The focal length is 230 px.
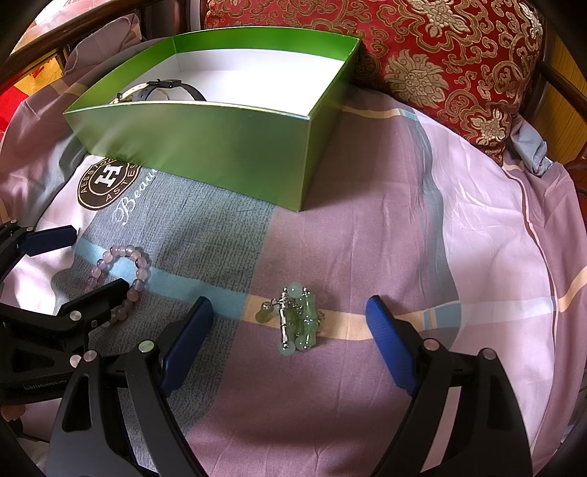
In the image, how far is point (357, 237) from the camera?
0.14 m

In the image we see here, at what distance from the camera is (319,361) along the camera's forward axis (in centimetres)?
10.3

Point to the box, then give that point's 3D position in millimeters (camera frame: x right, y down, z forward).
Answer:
(228, 147), at (-34, -51, 114)

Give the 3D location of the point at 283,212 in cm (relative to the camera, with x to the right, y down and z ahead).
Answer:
(-0.5, -1.8, 14.7)

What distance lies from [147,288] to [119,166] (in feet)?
0.45

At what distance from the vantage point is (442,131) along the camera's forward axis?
0.598 ft

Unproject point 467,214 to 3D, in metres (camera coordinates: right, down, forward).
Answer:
(0.148, -0.021, 0.144)

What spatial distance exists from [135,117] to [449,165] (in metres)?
0.27

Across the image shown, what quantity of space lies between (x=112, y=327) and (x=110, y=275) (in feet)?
0.12

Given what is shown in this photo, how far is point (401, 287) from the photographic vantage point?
0.12m

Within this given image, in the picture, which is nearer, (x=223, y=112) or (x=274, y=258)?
(x=223, y=112)

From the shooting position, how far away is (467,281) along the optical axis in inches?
4.38

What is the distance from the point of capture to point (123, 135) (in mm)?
129

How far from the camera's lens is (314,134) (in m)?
0.10

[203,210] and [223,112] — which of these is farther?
[203,210]

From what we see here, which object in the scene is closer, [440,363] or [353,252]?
[440,363]

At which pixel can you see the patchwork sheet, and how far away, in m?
(422, 228), 0.136 m

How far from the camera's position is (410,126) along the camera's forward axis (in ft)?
0.60

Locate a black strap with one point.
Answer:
(165, 90)

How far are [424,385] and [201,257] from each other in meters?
0.13
